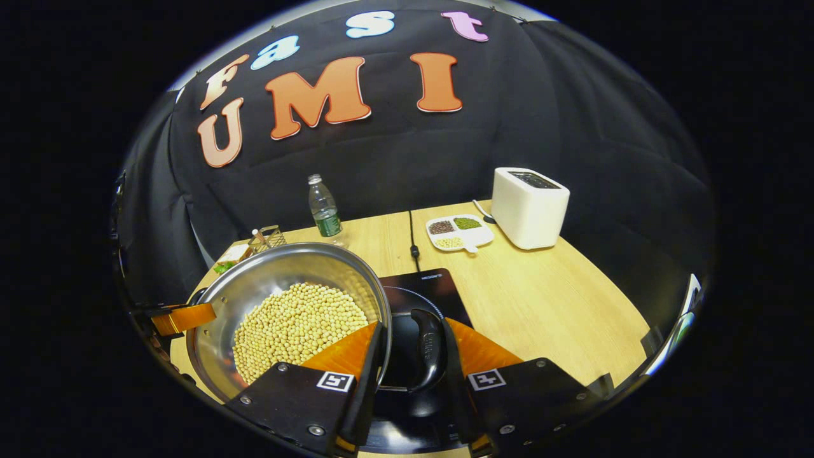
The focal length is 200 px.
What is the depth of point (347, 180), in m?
0.64
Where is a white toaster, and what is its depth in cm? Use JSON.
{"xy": [530, 198], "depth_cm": 32.7}
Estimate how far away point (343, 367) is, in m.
0.08
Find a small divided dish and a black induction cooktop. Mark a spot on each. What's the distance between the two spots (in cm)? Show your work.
Small divided dish: at (475, 236), depth ~ 45.5 cm
Black induction cooktop: at (430, 290), depth ~ 29.4 cm
Difference in the image plane ~ 15.3 cm
Depth difference = 45.5 - 29.4 = 16.1 cm
Distance = sqrt(difference in the image plane**2 + depth difference**2) = sqrt(15.3**2 + 16.1**2) = 22.2 cm
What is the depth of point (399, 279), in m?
0.33
